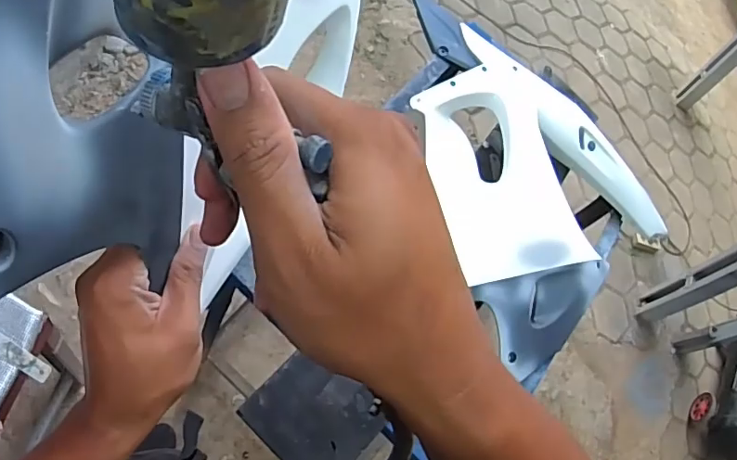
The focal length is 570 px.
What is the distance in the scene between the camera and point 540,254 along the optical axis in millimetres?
1035

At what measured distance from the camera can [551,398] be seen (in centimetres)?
191.6

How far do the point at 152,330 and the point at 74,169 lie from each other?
12.4cm

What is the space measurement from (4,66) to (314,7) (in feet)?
1.091

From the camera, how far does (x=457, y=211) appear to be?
1.031 m

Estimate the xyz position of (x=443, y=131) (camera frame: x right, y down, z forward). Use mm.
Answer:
(149, -185, 1079)

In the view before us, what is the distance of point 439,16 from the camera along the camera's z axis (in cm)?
124.0

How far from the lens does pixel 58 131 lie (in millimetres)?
248

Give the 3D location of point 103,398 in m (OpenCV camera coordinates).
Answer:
(-0.170, 0.113, 0.335)

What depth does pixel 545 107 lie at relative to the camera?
1135mm

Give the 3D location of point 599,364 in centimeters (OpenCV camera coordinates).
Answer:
(90.3, 48.0, 199.9)

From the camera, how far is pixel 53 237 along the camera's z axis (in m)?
0.261

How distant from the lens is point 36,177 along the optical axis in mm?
241

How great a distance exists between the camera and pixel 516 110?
109.0 centimetres
